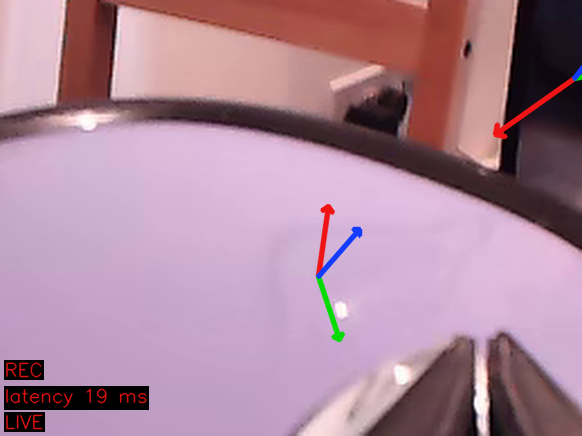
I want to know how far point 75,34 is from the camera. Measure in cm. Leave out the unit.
73.8
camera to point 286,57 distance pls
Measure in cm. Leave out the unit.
100.2
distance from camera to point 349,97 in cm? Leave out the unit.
108.5
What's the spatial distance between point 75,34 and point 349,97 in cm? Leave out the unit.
40.7
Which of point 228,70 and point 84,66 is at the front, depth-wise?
point 84,66
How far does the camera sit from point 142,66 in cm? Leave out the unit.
86.0
